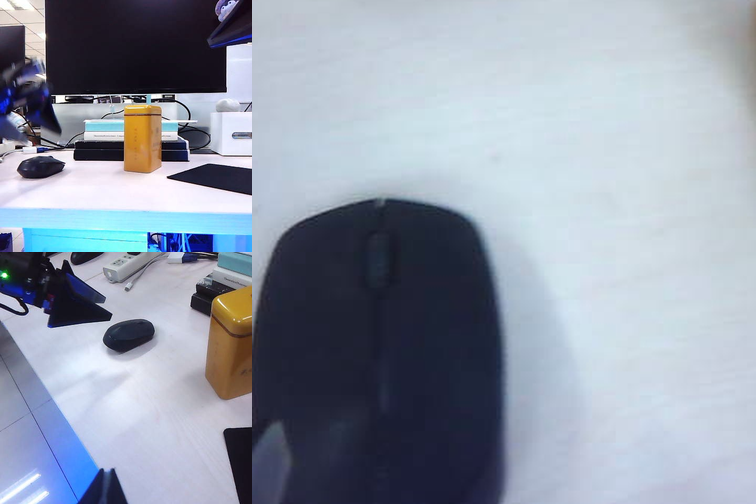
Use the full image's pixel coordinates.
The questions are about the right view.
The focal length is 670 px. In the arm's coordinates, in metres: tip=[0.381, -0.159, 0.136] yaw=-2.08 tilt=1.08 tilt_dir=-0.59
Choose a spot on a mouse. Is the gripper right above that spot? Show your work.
Mouse: at (379, 343)
Going straight down, the gripper lands at: (509, 501)
Gap right in the image ~ -0.035 m
Gap up in the image ~ 0.031 m
Image right, in the arm's axes = (cos(yaw), sin(yaw)) = (cos(-2.08), sin(-2.08)) = (-0.487, -0.873)
Image up, in the arm's axes = (-sin(yaw), cos(yaw)) = (0.873, -0.487)
Move = gap right * image right + gap up * image up = -0.035 * (-0.487, -0.873) + 0.031 * (0.873, -0.487) = (0.044, 0.015) m
Goal = tip + move = (0.381, -0.159) + (0.044, 0.015) = (0.425, -0.144) m
Distance to move = sqrt(0.044**2 + 0.015**2) = 0.046 m
Lined up (within 0.02 m)? 0.046 >= 0.02, so no
